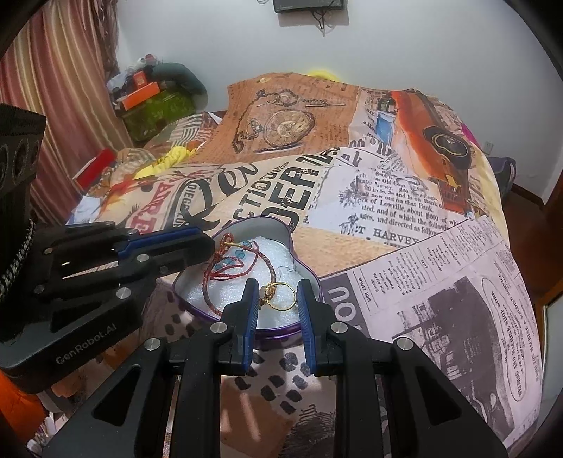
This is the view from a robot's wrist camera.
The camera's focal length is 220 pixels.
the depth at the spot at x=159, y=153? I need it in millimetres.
862 millimetres or so.
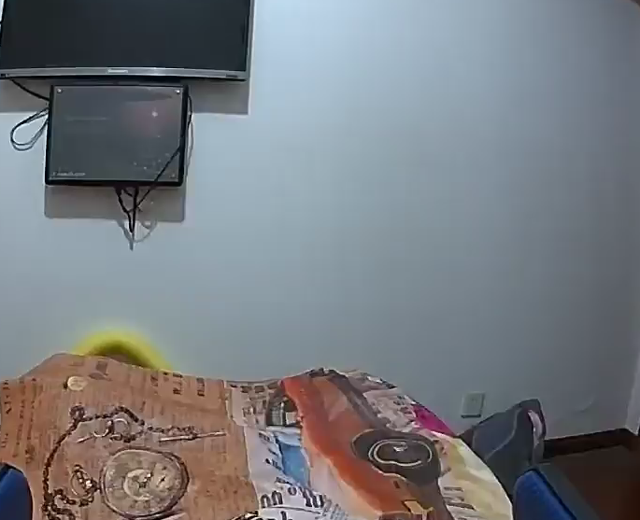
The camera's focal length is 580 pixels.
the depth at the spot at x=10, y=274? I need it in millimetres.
1506 millimetres or so.
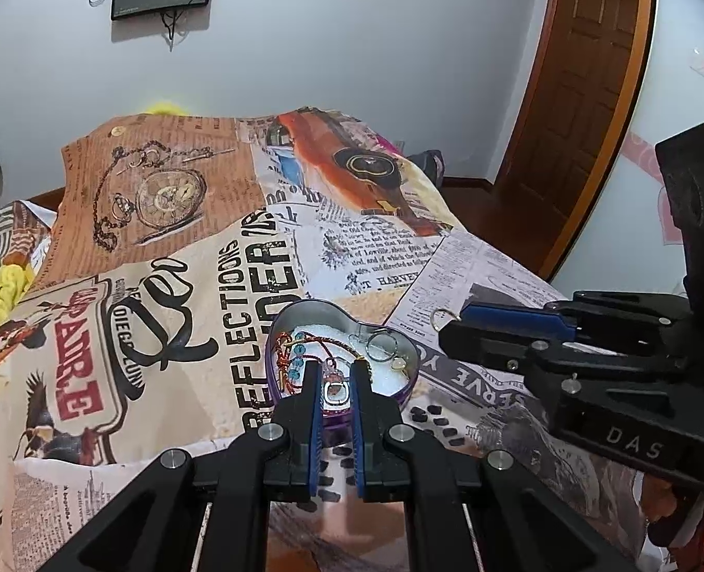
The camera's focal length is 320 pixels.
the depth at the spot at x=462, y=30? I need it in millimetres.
1241 millimetres or so.
